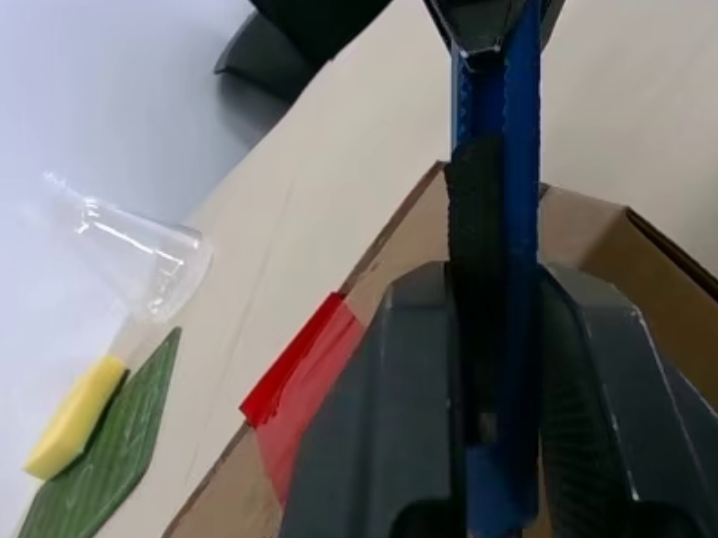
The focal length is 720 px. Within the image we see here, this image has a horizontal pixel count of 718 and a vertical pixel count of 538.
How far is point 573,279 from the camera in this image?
0.275 feet

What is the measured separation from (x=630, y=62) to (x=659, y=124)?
63 millimetres

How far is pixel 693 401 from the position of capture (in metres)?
0.065

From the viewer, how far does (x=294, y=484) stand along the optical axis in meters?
0.066

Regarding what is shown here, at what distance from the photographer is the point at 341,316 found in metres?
0.231

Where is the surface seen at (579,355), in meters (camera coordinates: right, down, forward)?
(0.022, 0.009, 0.070)

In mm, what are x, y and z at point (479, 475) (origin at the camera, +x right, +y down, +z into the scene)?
(15, 26, 91)

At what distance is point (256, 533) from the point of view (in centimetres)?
19.6

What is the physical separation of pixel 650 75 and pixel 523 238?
244mm

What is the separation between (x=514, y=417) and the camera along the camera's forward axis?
0.087 meters

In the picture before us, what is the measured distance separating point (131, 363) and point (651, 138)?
61.6 cm

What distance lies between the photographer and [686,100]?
25.8cm

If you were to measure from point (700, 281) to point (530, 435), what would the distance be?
8.4 centimetres

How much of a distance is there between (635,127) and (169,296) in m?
0.630

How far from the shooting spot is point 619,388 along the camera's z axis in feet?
0.211

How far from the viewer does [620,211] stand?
150 millimetres

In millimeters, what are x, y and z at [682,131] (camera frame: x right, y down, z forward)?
(118, -51, 249)
